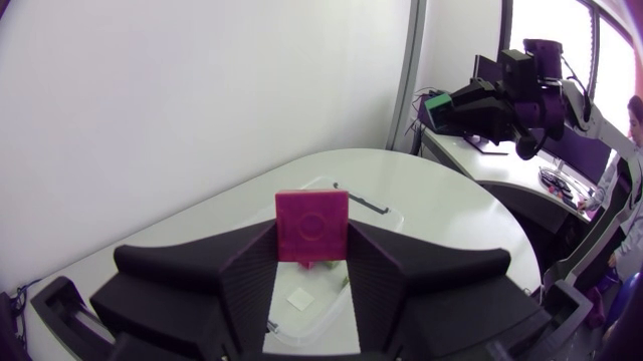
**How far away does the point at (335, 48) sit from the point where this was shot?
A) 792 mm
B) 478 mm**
A)

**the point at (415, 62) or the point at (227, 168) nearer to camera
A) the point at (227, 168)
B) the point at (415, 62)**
A)

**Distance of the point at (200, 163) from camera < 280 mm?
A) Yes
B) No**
B)

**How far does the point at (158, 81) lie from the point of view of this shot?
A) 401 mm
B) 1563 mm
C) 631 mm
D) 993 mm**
A)

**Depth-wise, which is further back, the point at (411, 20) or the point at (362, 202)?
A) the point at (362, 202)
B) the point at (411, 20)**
B)

